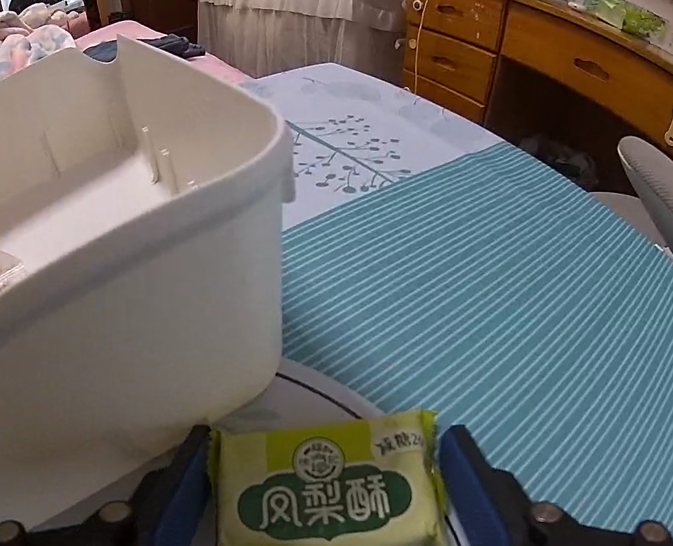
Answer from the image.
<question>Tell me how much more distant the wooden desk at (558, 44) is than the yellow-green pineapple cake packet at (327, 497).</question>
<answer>605 mm.</answer>
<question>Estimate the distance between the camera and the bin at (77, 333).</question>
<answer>59 mm.</answer>
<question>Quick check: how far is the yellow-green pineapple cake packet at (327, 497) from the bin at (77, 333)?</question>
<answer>73 mm.</answer>
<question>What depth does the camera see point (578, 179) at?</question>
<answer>1078 mm.</answer>
